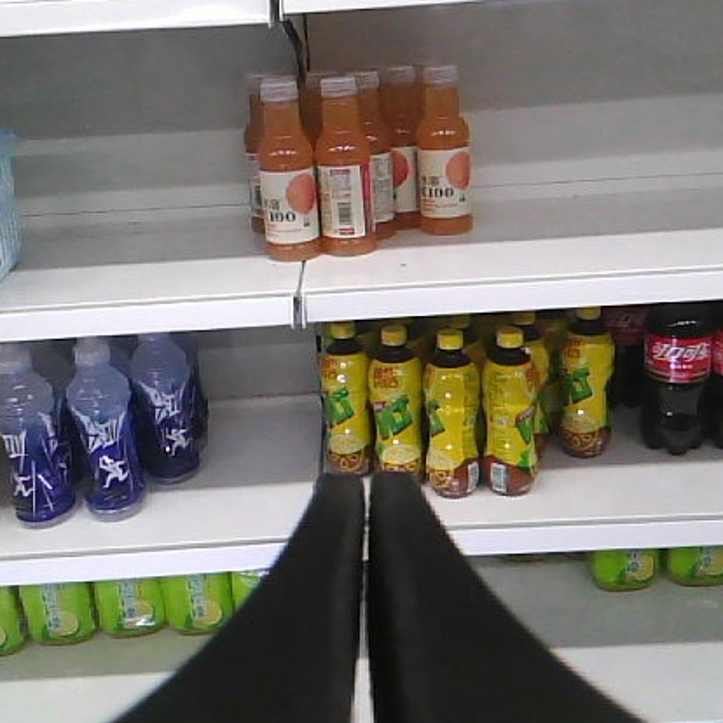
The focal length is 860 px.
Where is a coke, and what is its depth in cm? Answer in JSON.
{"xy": [676, 329], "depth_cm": 105.4}
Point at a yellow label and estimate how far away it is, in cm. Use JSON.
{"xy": [393, 381], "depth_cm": 102.1}
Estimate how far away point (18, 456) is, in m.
1.017
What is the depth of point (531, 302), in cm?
88.8
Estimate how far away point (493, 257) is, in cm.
95.9
